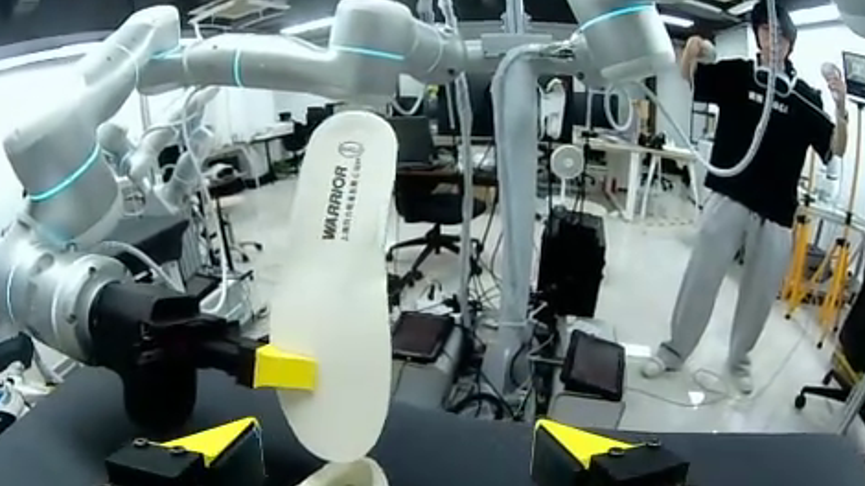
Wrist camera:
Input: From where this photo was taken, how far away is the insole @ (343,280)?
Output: 24.9 cm
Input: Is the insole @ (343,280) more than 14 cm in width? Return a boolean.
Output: false
